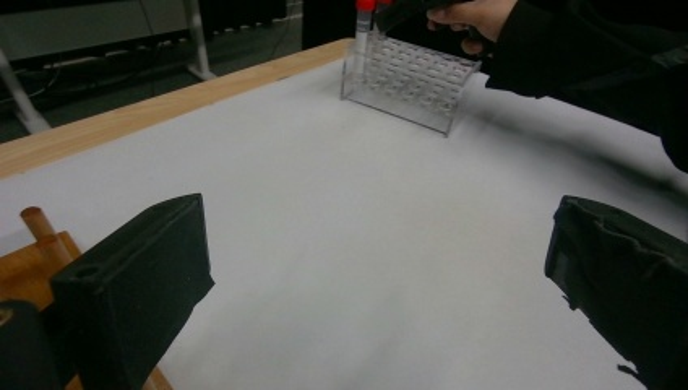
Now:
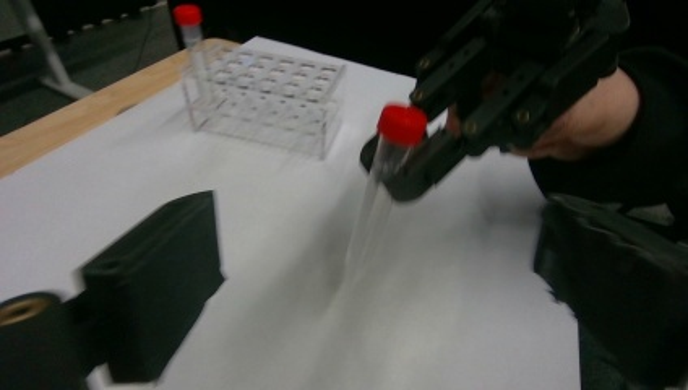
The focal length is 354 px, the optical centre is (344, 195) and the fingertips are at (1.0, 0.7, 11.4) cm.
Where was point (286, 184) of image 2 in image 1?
[413, 149]
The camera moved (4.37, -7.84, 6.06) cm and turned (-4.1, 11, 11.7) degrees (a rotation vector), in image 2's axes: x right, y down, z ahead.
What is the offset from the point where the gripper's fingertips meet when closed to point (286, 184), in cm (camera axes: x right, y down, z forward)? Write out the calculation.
Same point in image 1: (413, 149)
Lens distortion: small
Without the rotation = (413, 149) rotated by (4.1, -11, -11.7) degrees = (332, 118)
Shift in y = 118 − 184 = -66 px
Pixels from centre = 118 − 195 = -77 px
Depth = (focal length × move down − pixels from centre × move ahead) ÷ shift = (354 × (-7.84) − (-77) × 6.06) ÷ (-66) = (-2775.36 − (-466.62)) ÷ (-66) = -2308.74 ÷ (-66) = 35.0 cm
Right of the camera = (x − centre x) × depth ÷ focal length = (286 − 344) × 35.0 ÷ 354 = -5.7 cm
Down from the camera = (y − centre y) × depth ÷ focal length = (184 − 195) × 35.0 ÷ 354 = -1.1 cm
Offset = (right, down, depth) − fingertips = (-5.7, -1.1, 35.0) − (1.0, 0.7, 11.4) = (-6.7, -1.8, 23.6) cm
Between the fingers? no
